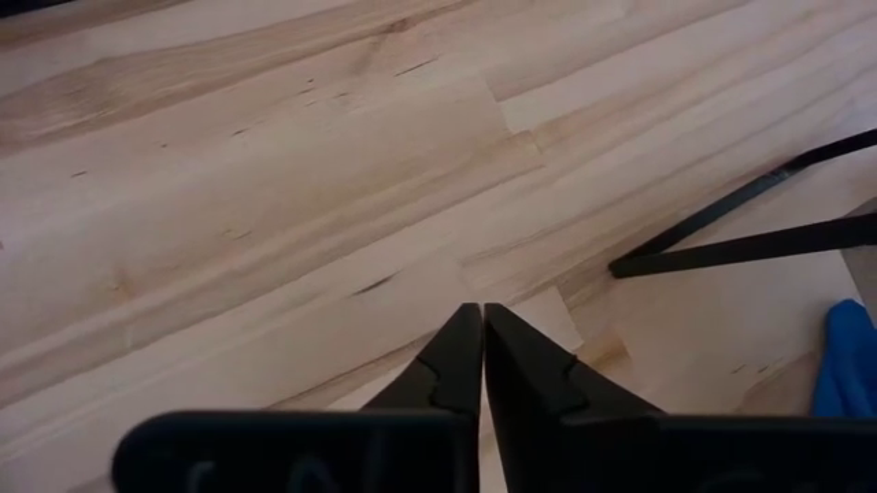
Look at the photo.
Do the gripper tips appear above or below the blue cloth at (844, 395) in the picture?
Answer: Above.
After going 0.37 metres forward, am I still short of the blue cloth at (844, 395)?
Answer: No.
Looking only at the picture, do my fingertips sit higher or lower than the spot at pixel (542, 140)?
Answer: Lower.
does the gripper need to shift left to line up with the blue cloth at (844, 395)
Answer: No.
